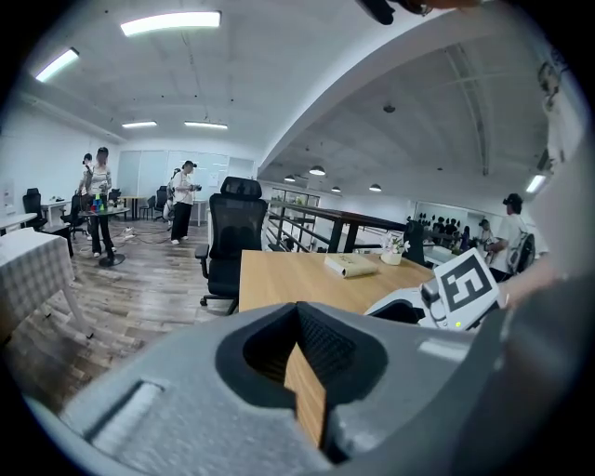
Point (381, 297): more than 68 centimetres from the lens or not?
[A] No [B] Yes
A
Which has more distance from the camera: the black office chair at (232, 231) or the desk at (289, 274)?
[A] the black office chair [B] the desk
A
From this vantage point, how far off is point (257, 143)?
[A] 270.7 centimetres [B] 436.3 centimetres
B
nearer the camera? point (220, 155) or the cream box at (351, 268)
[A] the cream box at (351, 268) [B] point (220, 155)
A
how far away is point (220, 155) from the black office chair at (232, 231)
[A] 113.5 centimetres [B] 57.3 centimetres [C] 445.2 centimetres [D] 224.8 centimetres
C
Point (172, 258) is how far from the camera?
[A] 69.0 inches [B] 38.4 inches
A
